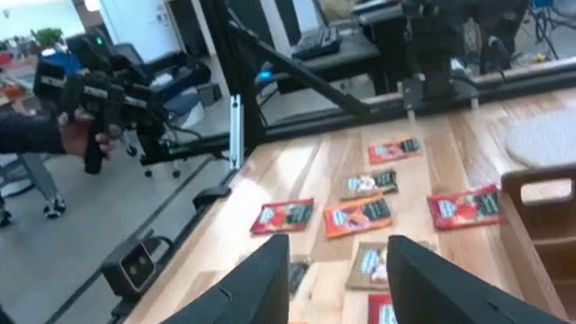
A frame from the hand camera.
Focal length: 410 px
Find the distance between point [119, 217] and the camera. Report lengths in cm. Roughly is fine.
295 cm
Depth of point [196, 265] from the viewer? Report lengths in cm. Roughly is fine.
47 cm
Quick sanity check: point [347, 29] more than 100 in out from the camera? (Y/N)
N
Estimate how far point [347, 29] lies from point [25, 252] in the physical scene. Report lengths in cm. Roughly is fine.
269 cm
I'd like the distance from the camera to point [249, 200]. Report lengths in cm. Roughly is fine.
60 cm
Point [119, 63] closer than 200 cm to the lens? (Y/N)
Y
